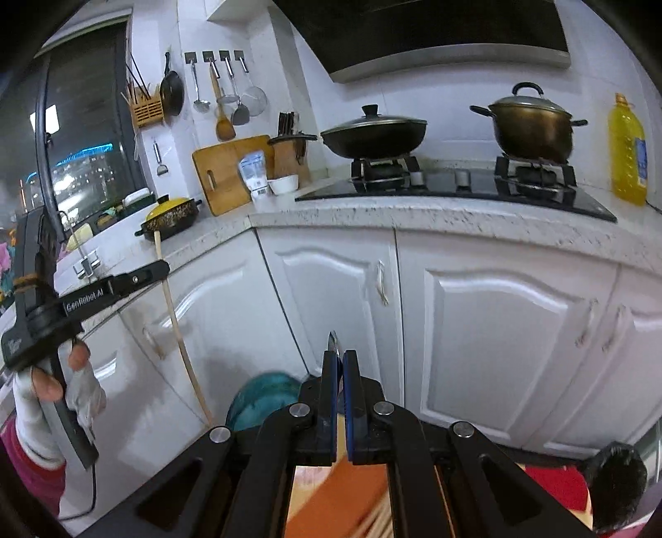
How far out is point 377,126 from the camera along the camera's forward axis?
0.532 m

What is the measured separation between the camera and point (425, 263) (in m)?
0.469

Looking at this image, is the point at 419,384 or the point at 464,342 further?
the point at 419,384

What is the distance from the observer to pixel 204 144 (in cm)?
78.4

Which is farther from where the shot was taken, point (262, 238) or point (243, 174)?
point (243, 174)

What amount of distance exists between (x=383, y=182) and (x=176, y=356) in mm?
737

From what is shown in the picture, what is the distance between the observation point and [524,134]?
0.359 metres

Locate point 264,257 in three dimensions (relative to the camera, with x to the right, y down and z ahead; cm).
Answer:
(-22.1, -11.7, 79.3)

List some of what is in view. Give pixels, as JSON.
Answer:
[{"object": "shiny metal spoon", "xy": [332, 342]}]

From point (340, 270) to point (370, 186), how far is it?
0.752 feet

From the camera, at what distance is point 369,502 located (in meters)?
0.249

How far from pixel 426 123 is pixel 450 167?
0.273m

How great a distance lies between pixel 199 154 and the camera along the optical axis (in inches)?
29.66

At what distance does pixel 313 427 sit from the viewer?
75 mm

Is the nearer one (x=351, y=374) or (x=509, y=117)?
(x=351, y=374)

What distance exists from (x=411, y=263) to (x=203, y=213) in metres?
0.896

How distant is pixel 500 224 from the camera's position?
0.316 m

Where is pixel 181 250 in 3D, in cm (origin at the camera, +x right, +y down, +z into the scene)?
(-37.8, -10.7, 54.9)
